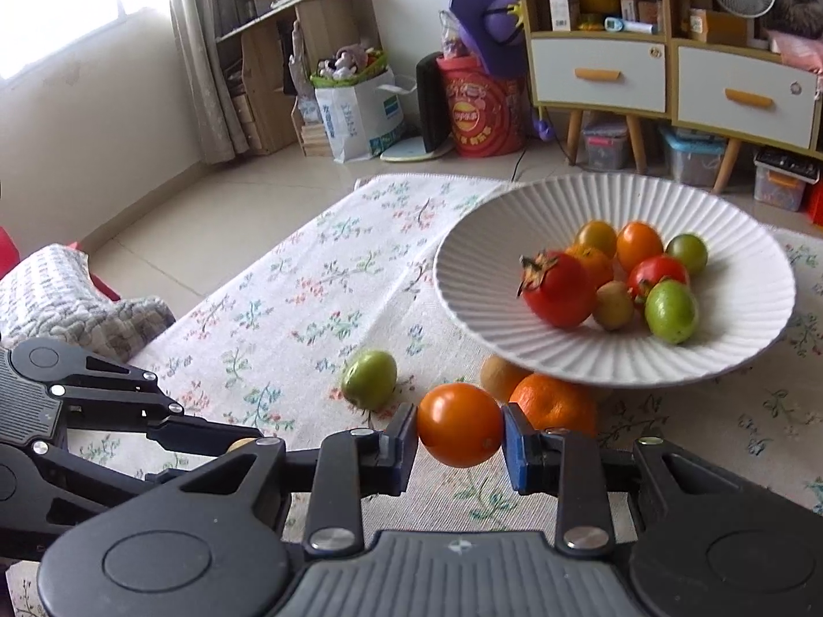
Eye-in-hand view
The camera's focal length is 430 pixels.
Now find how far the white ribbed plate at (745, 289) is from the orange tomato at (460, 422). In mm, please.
roughly 178 millimeters
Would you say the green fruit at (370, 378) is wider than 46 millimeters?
no
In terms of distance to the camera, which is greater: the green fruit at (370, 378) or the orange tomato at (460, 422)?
the green fruit
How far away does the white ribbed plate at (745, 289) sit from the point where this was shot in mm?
roughly 198 millimeters
